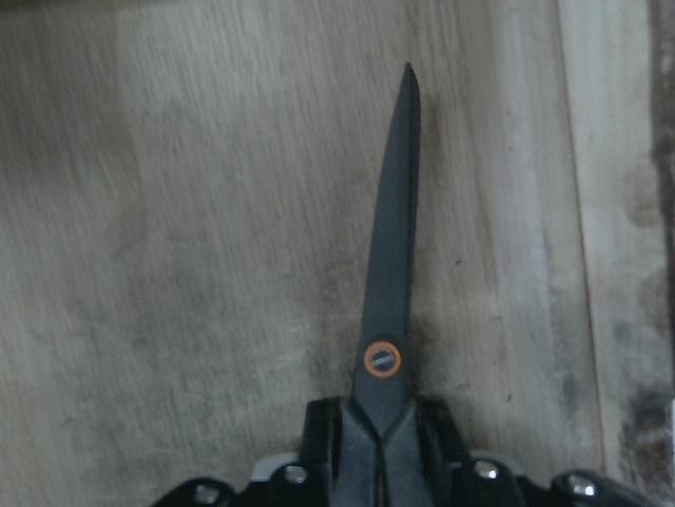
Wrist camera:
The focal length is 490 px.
The camera sees the small scissors located at (x=390, y=265) at a depth of thirteen centimetres.
From the viewpoint of this photo, the spot at pixel (x=275, y=221) is fifteen centimetres away.
The distance from the camera to the spot at pixel (x=140, y=287) is fifteen centimetres.
